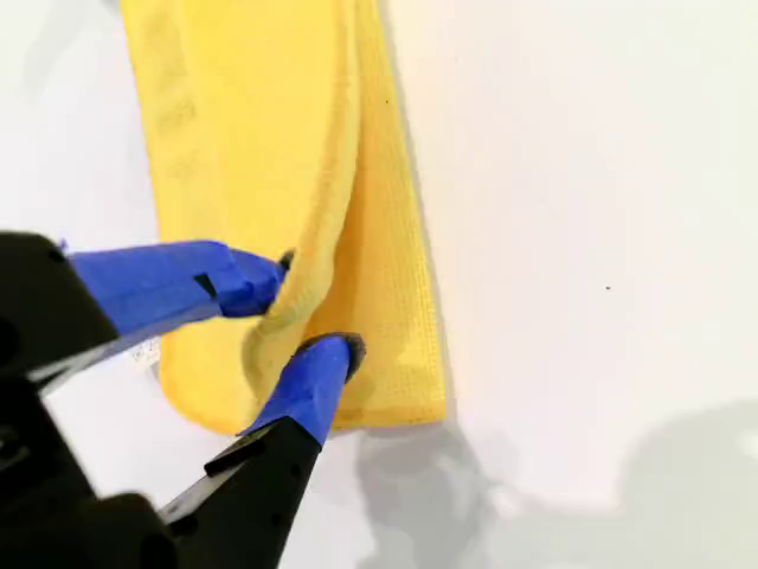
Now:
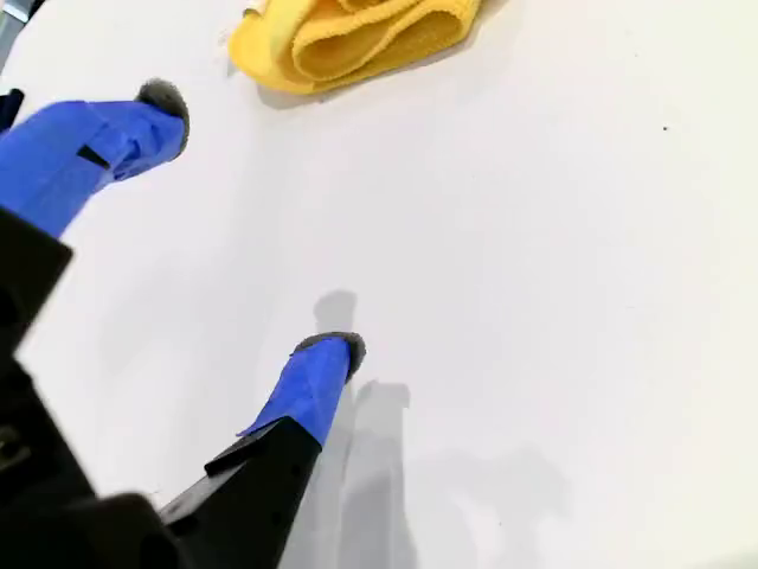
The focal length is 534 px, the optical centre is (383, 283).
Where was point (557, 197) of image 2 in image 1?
[513, 336]
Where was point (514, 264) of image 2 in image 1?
[500, 400]
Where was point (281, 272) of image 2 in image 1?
hidden
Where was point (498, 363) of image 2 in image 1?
[519, 488]
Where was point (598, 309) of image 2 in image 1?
[582, 430]
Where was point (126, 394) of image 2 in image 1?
out of view
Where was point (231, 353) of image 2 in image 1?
hidden
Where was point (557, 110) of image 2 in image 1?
[483, 257]
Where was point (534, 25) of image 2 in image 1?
[433, 177]
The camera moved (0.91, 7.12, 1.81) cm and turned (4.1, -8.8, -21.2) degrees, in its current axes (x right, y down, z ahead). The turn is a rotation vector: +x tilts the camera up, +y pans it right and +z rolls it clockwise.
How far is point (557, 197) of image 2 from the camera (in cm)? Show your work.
Same point in image 1: (513, 336)
Lens distortion: small
With the camera's turn undone = (513, 336) rotated by (-4.1, 8.8, 21.2) degrees = (567, 440)
Parallax in y = 440 - 197 = 243 px
Pixels from centre = 440 - 283 = 157 px
Depth = (focal length · move down - pixels from centre · move ahead) / parallax = (534 · 7.12 - 157 · 1.81) / 243 = (3802.08 - 284.17) / 243 = 3517.91 / 243 = 14.5 cm
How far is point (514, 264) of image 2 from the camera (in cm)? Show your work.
Same point in image 1: (500, 400)
Lens distortion: small
With the camera's turn undone = (500, 400) rotated by (-4.1, 8.8, 21.2) degrees = (529, 498)
Parallax in y = 498 - 264 = 234 px
Pixels from centre = 498 - 283 = 215 px
Depth = (focal length · move down - pixels from centre · move ahead) / parallax = (534 · 7.12 - 215 · 1.81) / 234 = (3802.08 - 389.15) / 234 = 3412.93 / 234 = 14.6 cm
